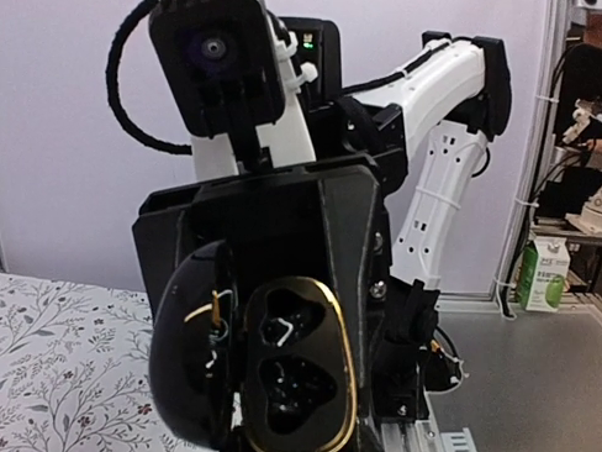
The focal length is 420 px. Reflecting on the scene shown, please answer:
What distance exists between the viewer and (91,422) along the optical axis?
16.14 inches

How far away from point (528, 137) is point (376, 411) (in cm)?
50.1

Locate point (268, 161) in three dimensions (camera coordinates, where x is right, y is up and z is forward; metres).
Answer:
(-0.013, 0.026, 0.165)

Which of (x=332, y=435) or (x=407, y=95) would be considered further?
(x=407, y=95)

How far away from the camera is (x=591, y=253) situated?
1.04m

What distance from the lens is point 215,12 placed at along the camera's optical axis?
0.11 meters

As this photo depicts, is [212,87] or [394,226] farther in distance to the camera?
[394,226]

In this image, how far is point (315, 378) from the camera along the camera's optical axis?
0.09 m

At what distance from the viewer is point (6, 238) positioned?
2.392 ft

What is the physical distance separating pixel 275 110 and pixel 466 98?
0.32m

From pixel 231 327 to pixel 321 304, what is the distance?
2.2 centimetres

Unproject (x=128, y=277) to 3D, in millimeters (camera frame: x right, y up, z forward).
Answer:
(-325, -96, 747)

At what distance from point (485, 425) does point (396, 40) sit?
21.81 inches

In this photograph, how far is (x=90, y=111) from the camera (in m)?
0.64

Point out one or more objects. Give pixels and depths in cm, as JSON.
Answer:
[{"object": "black charging case", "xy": [291, 371], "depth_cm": 8.8}]

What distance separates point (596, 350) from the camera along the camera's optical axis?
1.913 ft

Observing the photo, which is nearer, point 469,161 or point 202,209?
point 202,209

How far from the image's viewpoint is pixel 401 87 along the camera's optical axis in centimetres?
33.5
